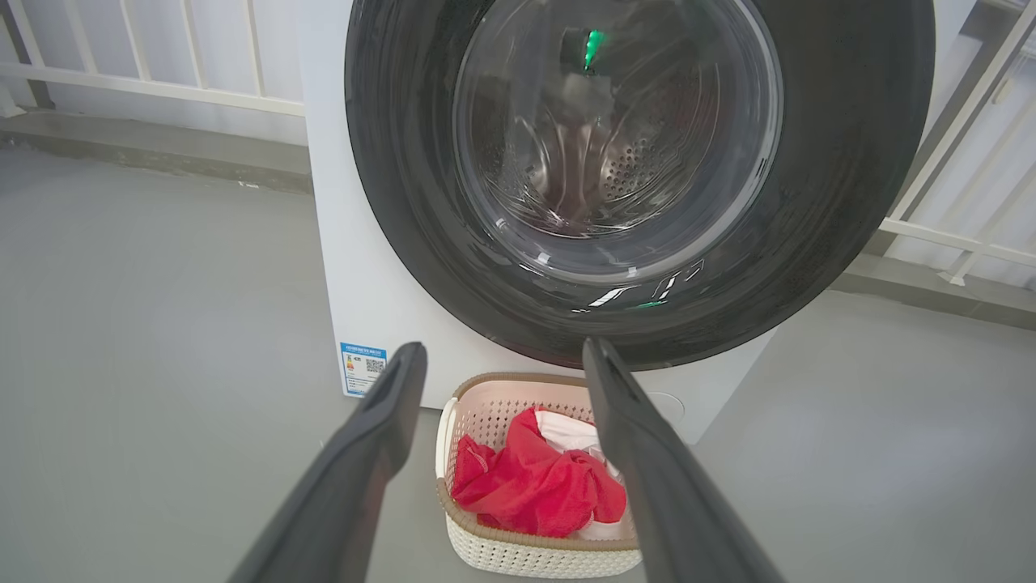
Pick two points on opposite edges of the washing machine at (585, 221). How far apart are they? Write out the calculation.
Real size ≈ 58.3 cm
Edges: (318, 221), (878, 221)
Size in pixels = 878 - 318 = 560 px
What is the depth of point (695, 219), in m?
0.459
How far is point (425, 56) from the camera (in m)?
0.344
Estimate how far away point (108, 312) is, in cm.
64.1
